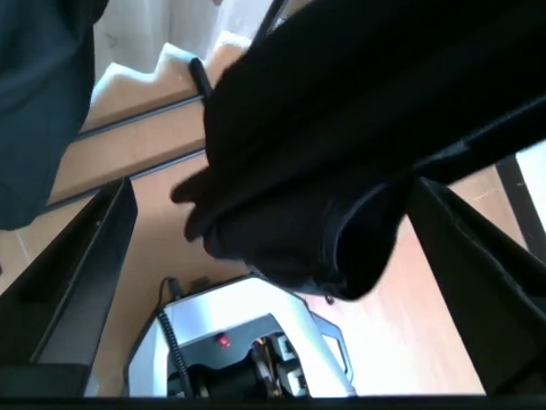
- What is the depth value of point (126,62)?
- Approximately 104.6 cm.
